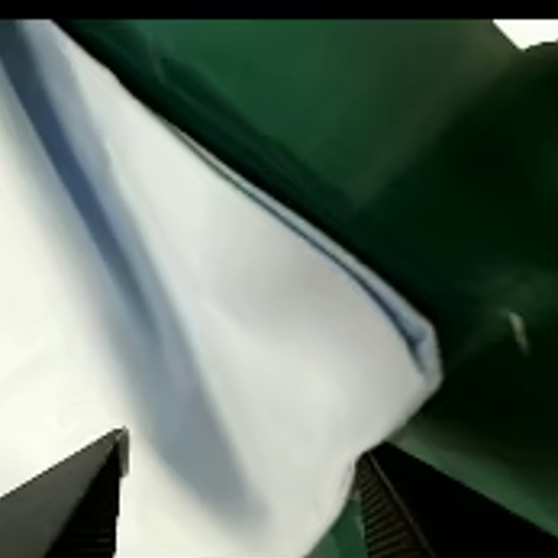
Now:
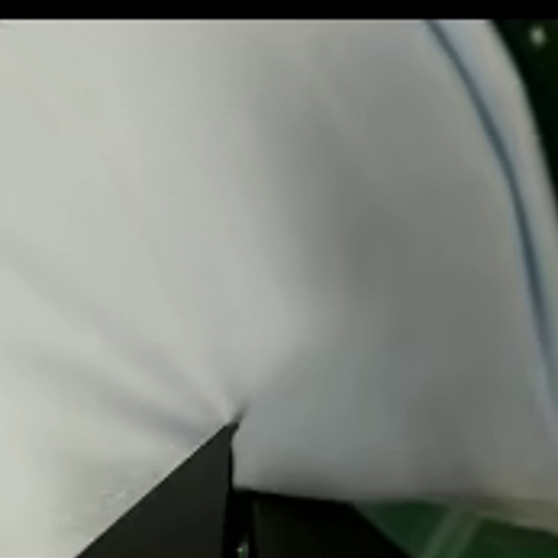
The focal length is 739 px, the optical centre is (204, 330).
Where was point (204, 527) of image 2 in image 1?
on the gripper
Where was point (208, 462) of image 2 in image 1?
on the gripper
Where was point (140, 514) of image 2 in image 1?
on the gripper
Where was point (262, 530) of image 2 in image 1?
on the gripper
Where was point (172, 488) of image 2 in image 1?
on the gripper
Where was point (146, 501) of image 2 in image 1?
on the gripper
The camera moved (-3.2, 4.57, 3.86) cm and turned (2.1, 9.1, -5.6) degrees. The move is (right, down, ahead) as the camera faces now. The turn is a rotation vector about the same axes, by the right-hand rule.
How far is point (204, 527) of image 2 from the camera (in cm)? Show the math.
Match in image 1: it moves with the camera, so can't triangulate
Depth by eye ~ 13.8 cm
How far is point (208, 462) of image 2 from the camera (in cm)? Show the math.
Match in image 1: it moves with the camera, so can't triangulate
Depth by eye ~ 16.9 cm
